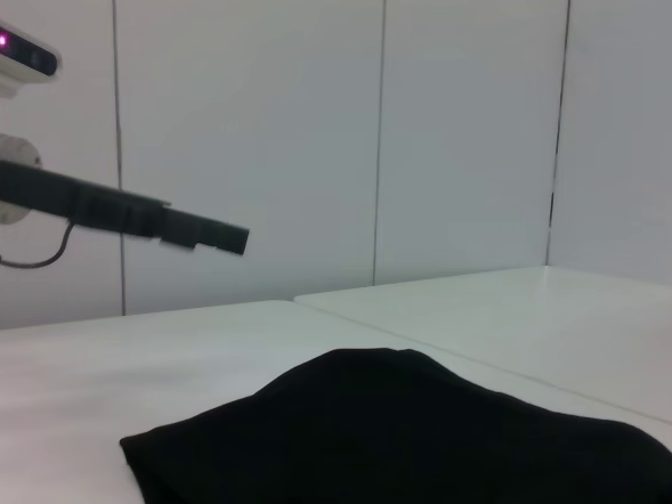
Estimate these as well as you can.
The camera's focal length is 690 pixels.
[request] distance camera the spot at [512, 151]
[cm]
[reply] approximately 122.5 cm
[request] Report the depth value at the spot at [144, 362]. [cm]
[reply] approximately 65.5 cm
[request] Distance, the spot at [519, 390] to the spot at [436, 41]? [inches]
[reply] approximately 26.6 in
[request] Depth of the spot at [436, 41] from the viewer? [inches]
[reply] approximately 43.3 in
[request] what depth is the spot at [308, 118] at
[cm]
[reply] approximately 100.6 cm
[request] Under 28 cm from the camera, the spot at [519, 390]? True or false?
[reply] false
